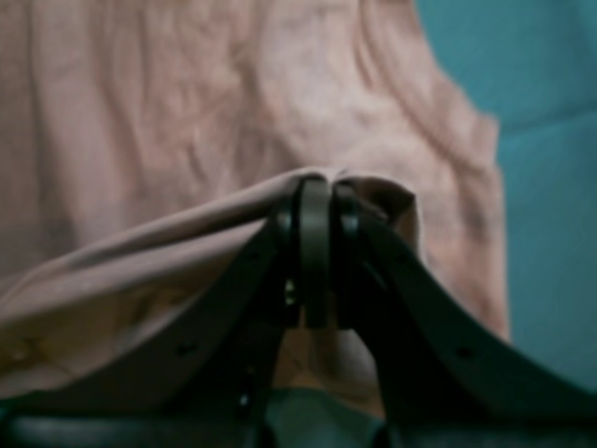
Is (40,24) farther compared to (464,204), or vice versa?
(40,24)

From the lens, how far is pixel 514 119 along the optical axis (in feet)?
0.528

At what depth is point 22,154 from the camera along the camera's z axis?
0.735 feet

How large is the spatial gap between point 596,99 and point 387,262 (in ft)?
0.527

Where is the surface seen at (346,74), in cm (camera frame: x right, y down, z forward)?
(2.6, -8.1, 18.5)

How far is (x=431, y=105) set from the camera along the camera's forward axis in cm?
17.1

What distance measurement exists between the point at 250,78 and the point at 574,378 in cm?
21.8

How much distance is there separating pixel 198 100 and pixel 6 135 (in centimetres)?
13.1

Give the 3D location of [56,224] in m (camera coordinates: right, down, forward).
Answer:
(-0.140, 0.001, 0.210)

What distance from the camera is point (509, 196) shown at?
0.156 metres

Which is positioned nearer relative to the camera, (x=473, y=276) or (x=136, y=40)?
(x=473, y=276)

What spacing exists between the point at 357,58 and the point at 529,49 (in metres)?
0.087

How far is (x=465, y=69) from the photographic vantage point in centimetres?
16.9

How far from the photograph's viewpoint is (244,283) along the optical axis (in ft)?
0.249

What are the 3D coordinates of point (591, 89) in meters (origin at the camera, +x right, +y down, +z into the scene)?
(0.144, -0.066, 0.154)

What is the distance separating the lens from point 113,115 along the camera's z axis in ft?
0.701

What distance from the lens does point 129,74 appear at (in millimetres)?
216

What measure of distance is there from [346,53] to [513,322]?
0.530ft

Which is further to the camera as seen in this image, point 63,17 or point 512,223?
point 63,17

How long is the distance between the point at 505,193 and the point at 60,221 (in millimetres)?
245

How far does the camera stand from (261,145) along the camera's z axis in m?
0.188
